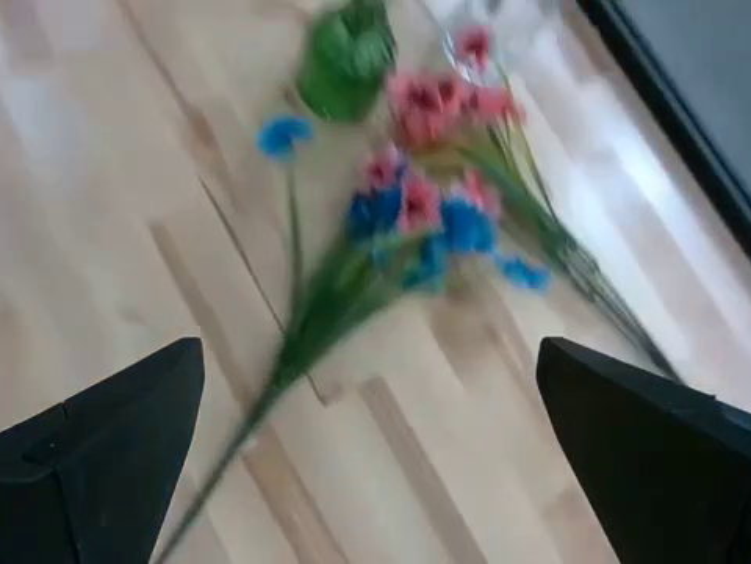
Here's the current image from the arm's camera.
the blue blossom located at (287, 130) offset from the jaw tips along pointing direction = 28 cm
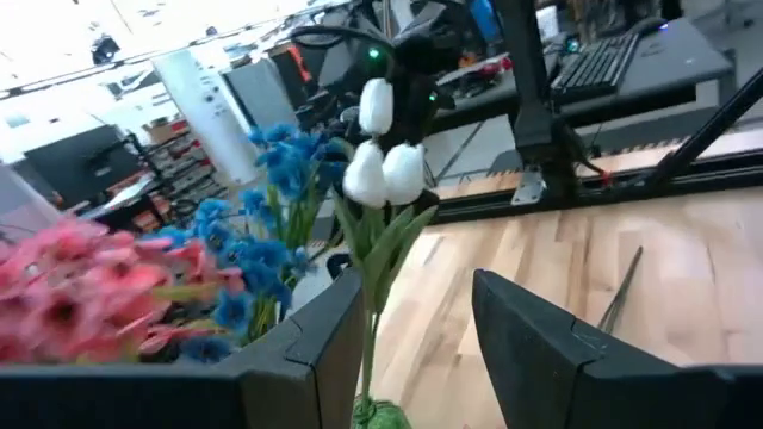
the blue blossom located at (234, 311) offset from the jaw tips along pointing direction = 11 cm
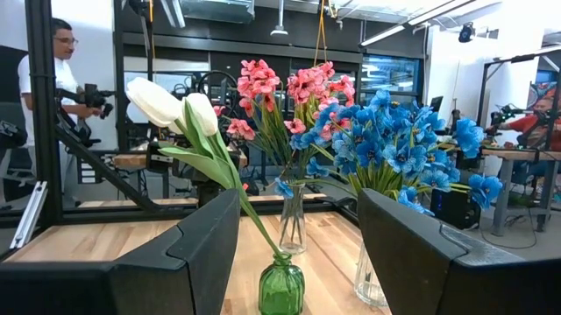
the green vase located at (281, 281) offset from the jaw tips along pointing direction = 20 cm
